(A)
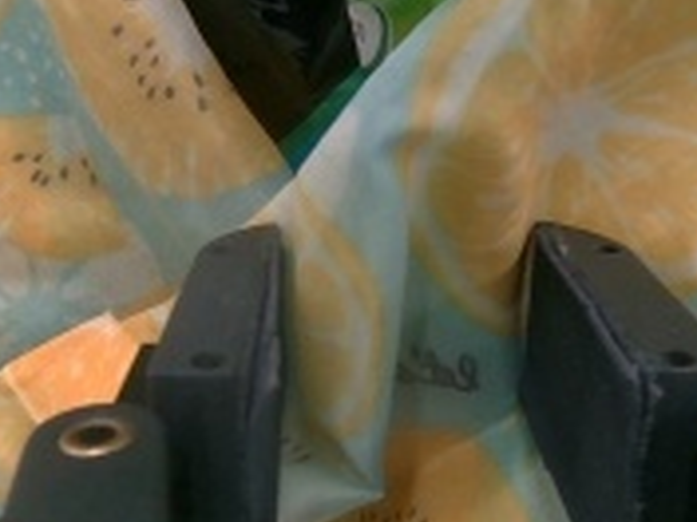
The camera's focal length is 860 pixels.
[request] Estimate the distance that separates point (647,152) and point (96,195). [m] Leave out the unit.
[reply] 0.067
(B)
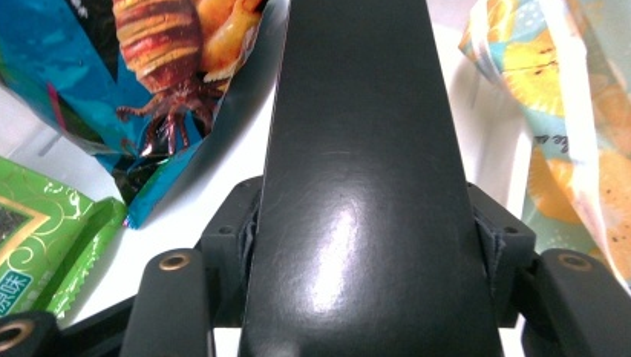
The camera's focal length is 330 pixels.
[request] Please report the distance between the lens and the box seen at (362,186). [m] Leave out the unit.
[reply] 0.081
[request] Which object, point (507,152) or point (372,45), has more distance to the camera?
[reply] point (507,152)
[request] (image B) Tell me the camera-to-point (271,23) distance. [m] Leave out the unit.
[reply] 0.197
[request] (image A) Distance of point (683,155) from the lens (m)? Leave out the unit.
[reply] 0.099
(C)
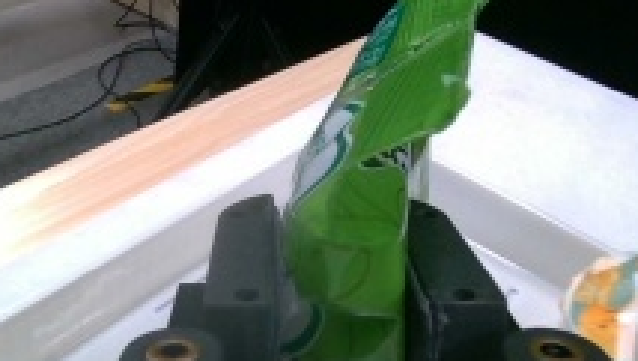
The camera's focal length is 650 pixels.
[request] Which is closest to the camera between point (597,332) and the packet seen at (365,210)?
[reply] packet seen at (365,210)
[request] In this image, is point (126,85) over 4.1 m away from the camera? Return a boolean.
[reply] False
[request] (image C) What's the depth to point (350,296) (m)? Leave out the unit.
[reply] 0.085
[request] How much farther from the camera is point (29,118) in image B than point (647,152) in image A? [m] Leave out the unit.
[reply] 0.053
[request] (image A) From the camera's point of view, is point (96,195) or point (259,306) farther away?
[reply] point (96,195)
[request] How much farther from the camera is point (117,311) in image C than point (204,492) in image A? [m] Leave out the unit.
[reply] 0.215
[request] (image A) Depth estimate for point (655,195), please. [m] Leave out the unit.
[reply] 0.100
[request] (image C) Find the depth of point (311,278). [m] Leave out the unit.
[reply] 0.086
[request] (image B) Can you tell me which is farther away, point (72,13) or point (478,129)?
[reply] point (478,129)
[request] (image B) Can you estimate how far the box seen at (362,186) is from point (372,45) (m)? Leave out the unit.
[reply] 0.053
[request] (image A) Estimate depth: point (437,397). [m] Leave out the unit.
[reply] 0.101
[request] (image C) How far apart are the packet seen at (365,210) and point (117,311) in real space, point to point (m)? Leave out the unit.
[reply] 0.233
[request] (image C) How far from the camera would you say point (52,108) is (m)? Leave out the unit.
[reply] 1.605
